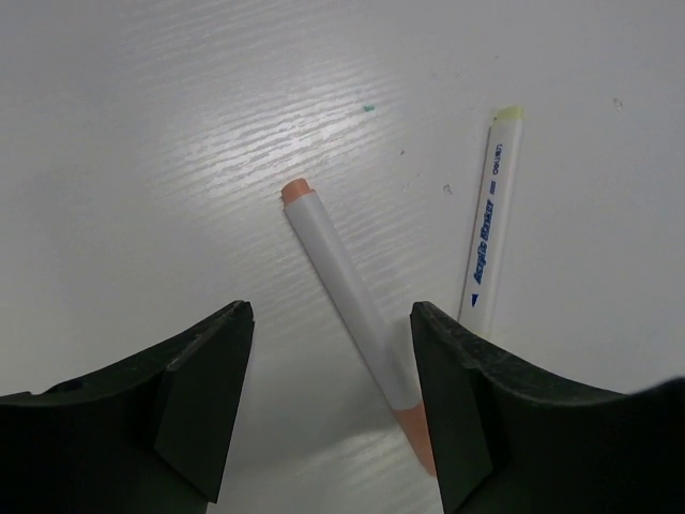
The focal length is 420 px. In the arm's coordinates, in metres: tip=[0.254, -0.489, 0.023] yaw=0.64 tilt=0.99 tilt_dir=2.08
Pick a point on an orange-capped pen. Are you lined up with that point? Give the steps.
Orange-capped pen: pixel (345, 295)
Spot straight below the gripper: (325, 308)
Error right in the picture ≈ 0.007 m
Error up in the picture ≈ 0.005 m
Picture right, in the arm's axes = (cos(yaw), sin(yaw)) = (cos(0.64), sin(0.64)) = (0.802, 0.597)
Picture up, in the arm's axes = (-sin(yaw), cos(yaw)) = (-0.597, 0.802)
Move = error right × picture right + error up × picture up = 0.007 × (0.802, 0.597) + 0.005 × (-0.597, 0.802) = (0.003, 0.008) m
New position = tip + move = (0.254, -0.489) + (0.003, 0.008) = (0.257, -0.481) m
Length of the move = √(0.003² + 0.008²) = 0.009 m
Lined up (within 0.02 m)? 0.009 < 0.02, so yes
